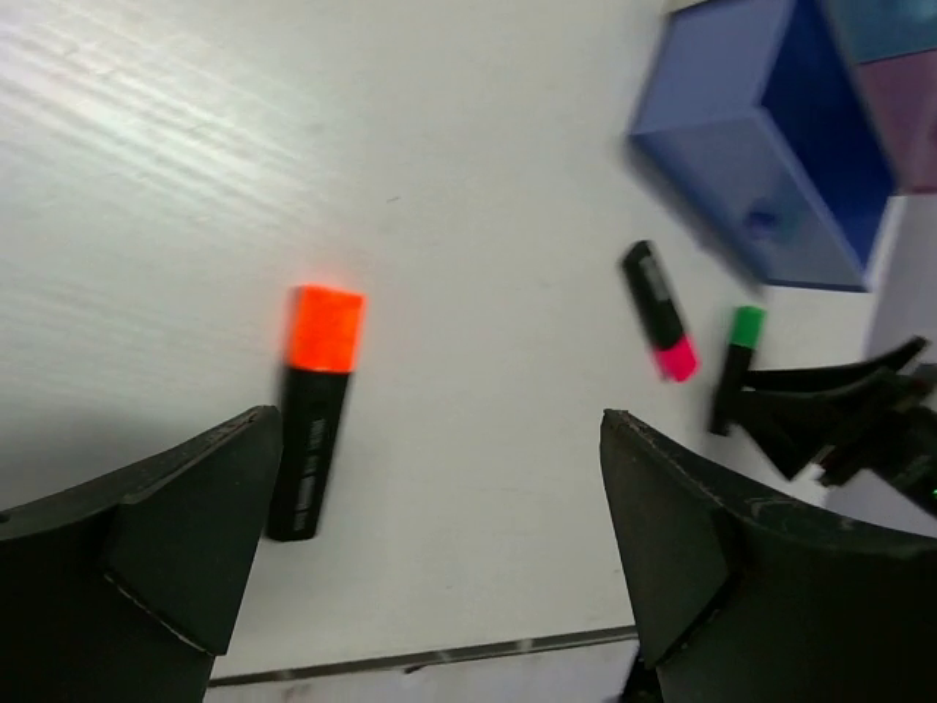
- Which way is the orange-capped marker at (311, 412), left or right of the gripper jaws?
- left
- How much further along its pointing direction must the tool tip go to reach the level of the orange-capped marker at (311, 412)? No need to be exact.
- 4 centimetres
